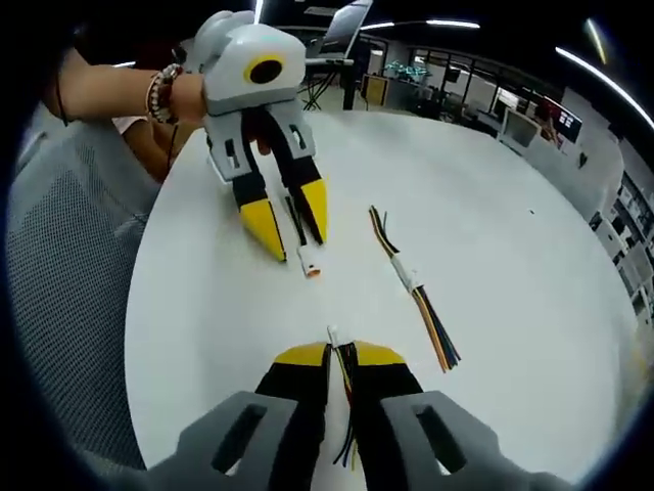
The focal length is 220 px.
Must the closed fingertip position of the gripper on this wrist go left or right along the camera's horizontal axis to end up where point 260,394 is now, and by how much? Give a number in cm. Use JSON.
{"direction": "left", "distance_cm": 3.7}

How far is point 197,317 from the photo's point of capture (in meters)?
0.127

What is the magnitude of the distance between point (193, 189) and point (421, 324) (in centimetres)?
28.9

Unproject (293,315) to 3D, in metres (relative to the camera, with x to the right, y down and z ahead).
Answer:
(-0.028, 0.045, 0.139)

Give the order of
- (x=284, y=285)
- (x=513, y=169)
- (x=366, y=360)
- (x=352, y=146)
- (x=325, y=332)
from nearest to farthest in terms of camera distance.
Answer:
(x=366, y=360), (x=325, y=332), (x=284, y=285), (x=352, y=146), (x=513, y=169)

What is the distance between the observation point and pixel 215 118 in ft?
0.425

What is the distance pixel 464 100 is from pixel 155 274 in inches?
219.88

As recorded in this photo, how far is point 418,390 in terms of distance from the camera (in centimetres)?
6.1

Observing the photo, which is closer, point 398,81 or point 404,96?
point 398,81

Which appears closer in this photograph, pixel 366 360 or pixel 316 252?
pixel 366 360

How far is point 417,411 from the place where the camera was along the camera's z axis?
0.049 meters

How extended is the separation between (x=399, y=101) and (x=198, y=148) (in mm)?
5098

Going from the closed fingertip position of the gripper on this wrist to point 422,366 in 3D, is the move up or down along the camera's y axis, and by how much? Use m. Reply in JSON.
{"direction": "down", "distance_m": 0.023}

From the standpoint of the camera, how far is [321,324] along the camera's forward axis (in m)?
0.136

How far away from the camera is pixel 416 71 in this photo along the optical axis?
3618 mm

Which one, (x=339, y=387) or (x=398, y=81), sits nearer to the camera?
(x=339, y=387)

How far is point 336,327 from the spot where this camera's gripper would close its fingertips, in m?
0.013

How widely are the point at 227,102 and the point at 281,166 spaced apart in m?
0.075

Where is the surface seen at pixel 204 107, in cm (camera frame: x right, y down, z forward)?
(-11.2, -12.1, 13.1)

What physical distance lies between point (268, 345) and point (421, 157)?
37.2 cm

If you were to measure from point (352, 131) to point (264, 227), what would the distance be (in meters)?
0.339

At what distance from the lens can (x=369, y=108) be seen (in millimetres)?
3617

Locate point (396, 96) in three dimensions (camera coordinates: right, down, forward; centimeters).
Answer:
(139.3, -342.0, 383.7)

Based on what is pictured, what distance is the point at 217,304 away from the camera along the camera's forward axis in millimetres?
136

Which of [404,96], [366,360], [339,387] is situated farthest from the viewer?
[404,96]

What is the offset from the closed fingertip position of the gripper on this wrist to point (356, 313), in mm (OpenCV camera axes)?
(3, -11, 16)

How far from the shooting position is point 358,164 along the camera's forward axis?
289 millimetres
